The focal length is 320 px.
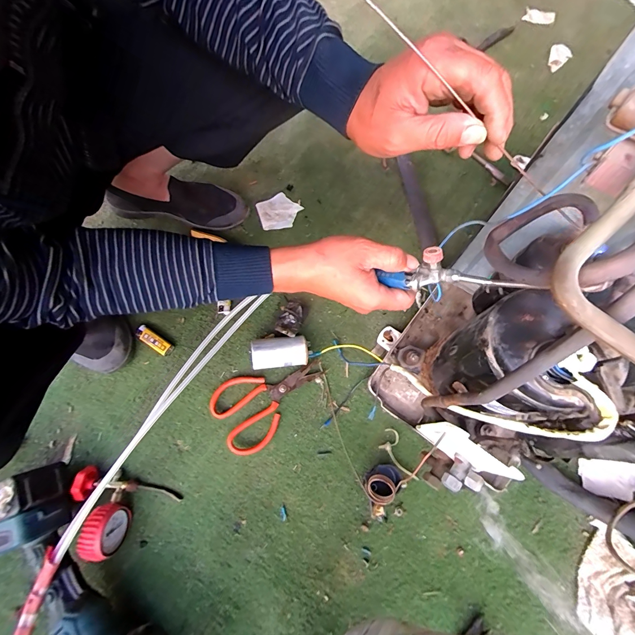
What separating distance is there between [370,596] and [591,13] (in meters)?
1.64

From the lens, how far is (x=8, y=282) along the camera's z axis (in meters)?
0.25

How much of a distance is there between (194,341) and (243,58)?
42.1cm

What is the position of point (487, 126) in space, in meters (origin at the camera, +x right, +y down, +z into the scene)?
(0.125, -0.141, 0.235)

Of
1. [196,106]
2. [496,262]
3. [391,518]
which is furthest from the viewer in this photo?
[391,518]

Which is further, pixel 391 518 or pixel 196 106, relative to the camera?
pixel 391 518

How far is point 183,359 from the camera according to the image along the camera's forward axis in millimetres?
559

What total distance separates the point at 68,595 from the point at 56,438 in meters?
0.24

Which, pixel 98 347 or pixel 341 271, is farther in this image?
pixel 98 347

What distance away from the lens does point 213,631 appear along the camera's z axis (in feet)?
1.39

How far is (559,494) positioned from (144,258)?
2.174 ft

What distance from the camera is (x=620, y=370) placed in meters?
0.29

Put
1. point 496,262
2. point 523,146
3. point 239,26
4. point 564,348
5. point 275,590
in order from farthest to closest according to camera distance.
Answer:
point 523,146 > point 275,590 > point 239,26 > point 496,262 > point 564,348

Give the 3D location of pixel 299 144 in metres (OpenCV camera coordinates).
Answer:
(-0.044, -0.414, 0.763)

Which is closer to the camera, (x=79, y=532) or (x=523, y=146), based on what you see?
(x=79, y=532)

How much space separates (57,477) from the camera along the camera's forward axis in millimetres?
467

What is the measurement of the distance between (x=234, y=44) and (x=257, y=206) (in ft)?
1.30

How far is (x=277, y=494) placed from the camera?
1.640 feet

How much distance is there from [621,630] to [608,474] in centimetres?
19.9

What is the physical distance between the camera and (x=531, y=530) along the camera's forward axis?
1.619 ft

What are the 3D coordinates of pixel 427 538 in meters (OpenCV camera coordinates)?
(0.168, 0.337, 0.484)

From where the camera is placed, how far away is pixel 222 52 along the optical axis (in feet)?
1.04

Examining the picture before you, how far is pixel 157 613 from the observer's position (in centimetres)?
43.8
